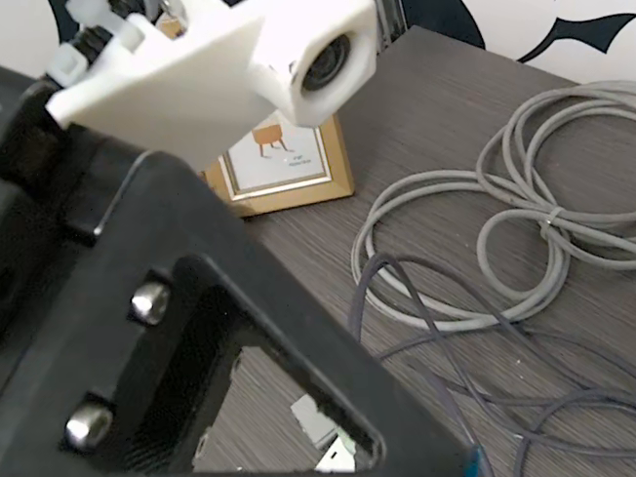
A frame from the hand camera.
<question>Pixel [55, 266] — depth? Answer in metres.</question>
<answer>approximately 0.12 metres</answer>
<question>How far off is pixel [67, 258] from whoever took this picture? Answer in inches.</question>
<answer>approximately 5 inches</answer>
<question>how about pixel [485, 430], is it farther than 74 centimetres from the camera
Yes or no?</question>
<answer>no</answer>
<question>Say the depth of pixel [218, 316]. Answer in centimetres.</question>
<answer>approximately 14 centimetres</answer>
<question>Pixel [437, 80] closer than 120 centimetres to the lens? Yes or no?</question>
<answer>yes</answer>
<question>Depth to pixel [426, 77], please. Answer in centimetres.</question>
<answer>approximately 74 centimetres</answer>
